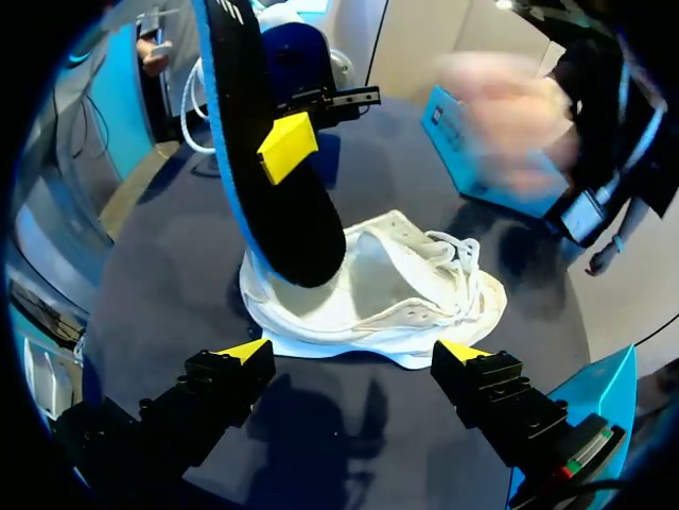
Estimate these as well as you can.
Which lies at the greater depth: the spot at pixel <425, 170> or the spot at pixel <472, 281>?

the spot at pixel <425, 170>

Which lies at the greater depth: the spot at pixel <485, 334> or the spot at pixel <268, 321>?

the spot at pixel <485, 334>

Which lies at the greater depth: the spot at pixel <459, 247> or the spot at pixel <399, 137>?

the spot at pixel <399, 137>

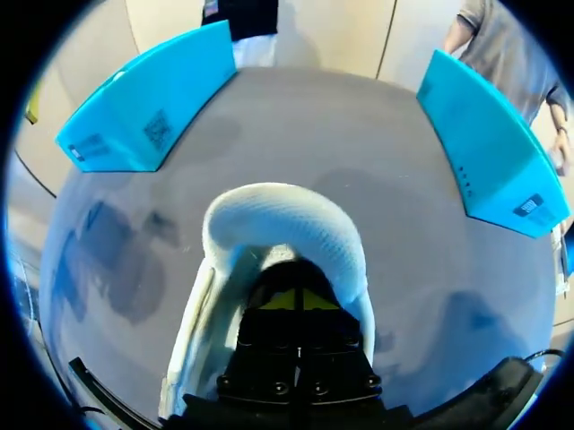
Which lies at the greater depth: the spot at pixel <160, 223> or the spot at pixel <212, 165>?

the spot at pixel <212, 165>

Which lies at the greater depth: the spot at pixel <204, 167> or the spot at pixel <207, 107>?

the spot at pixel <207, 107>

Which lies at the greater depth: the spot at pixel <175, 203> or the spot at pixel <435, 265>?

the spot at pixel <175, 203>

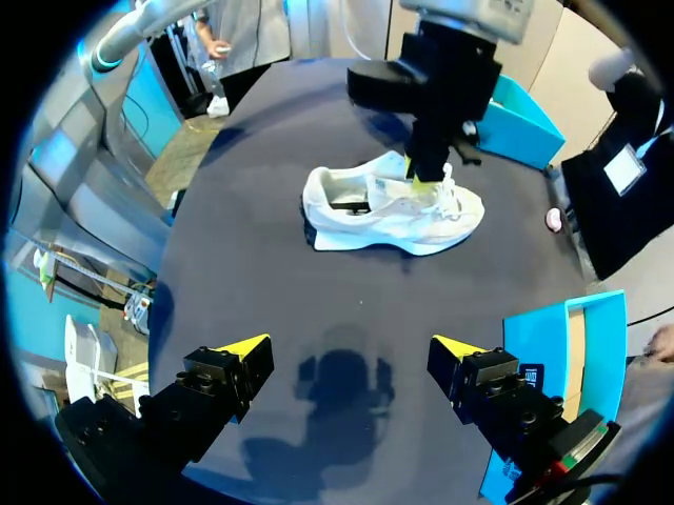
Which lies at the greater depth: the spot at pixel <433, 88> or the spot at pixel <524, 294>?

the spot at pixel <524, 294>

Which lies at the greater depth: the spot at pixel <387, 415> or the spot at pixel <444, 336>?

the spot at pixel <444, 336>

Which lies at the greater depth: the spot at pixel <483, 215> or the spot at pixel <368, 399>?

the spot at pixel <483, 215>

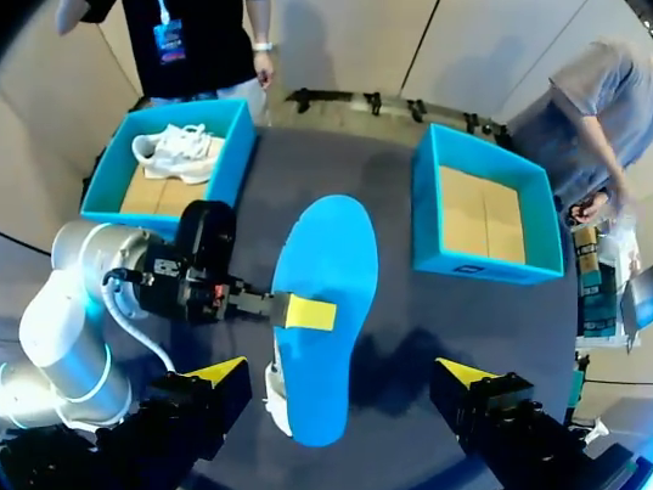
Which lies at the greater depth: the spot at pixel <153, 145> or the spot at pixel <421, 75>?

the spot at pixel <421, 75>

Which lies at the greater depth: the spot at pixel <545, 307> or the spot at pixel <472, 110>?

the spot at pixel <472, 110>

Which lies at the greater depth: the spot at pixel <452, 102> or the spot at pixel <437, 271>?

the spot at pixel <452, 102>

